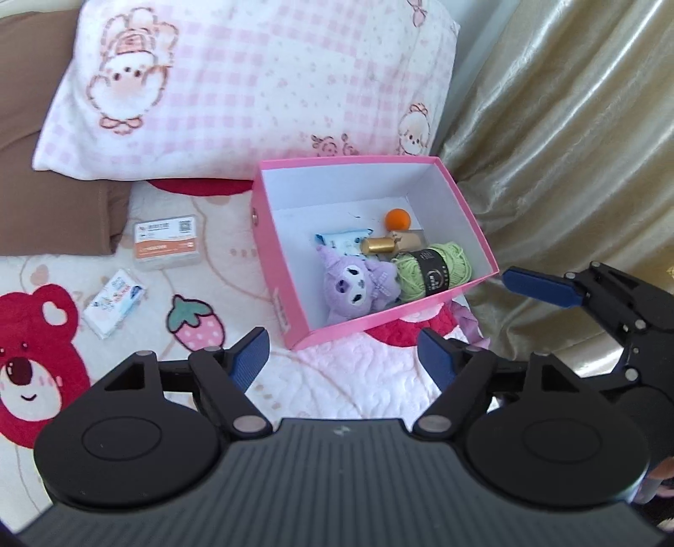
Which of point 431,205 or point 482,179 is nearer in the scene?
point 431,205

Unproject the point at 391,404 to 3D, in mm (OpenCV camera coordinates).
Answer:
(67, 190, 375)

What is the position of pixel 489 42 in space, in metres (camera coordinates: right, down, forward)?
(0.419, -0.608, 0.652)

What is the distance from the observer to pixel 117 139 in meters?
0.266

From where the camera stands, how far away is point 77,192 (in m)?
0.282

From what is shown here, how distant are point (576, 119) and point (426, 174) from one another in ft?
1.200

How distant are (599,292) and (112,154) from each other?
45.9 cm

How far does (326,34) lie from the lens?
0.359 metres

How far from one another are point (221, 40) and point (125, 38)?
0.119 m

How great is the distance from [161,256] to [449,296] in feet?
1.216

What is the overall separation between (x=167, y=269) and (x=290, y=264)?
16.5 cm

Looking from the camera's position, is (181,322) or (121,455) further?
(181,322)

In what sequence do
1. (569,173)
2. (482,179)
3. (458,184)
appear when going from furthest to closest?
(458,184)
(482,179)
(569,173)

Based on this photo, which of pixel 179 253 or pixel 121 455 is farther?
pixel 179 253

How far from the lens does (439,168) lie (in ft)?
1.527

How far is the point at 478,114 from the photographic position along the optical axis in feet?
2.007

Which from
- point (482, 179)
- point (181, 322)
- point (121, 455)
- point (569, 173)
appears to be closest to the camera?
point (121, 455)

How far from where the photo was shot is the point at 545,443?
0.046 meters

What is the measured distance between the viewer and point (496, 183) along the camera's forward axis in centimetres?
65.7

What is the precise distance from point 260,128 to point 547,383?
1.369 ft

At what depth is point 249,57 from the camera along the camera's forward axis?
1.074 ft

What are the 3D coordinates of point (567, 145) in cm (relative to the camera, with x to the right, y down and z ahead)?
(48.7, -24.4, 51.2)

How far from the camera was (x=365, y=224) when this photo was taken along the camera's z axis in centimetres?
49.4
